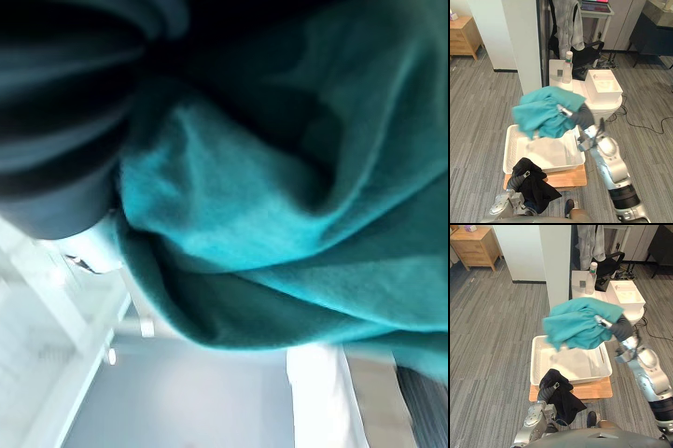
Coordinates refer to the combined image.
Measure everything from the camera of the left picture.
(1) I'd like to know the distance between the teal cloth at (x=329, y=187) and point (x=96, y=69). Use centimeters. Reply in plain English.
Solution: The real-world distance between the teal cloth at (x=329, y=187) and point (x=96, y=69) is approximately 6.1 cm.
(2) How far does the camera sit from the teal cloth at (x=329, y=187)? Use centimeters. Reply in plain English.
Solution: In this image, the depth of the teal cloth at (x=329, y=187) is roughly 7.2 cm.
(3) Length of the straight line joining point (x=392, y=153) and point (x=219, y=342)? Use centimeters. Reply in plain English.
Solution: A string stretched from point (x=392, y=153) to point (x=219, y=342) would measure 6.7 cm.
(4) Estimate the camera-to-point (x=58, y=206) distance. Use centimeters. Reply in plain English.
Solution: Point (x=58, y=206) has a depth from the camera of 7.9 cm.
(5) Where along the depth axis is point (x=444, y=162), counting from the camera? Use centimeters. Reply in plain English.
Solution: From where the picture was taken, point (x=444, y=162) is about 6.7 cm away.
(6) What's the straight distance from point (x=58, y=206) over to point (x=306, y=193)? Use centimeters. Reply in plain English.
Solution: The real-world distance between point (x=58, y=206) and point (x=306, y=193) is approximately 6.9 cm.
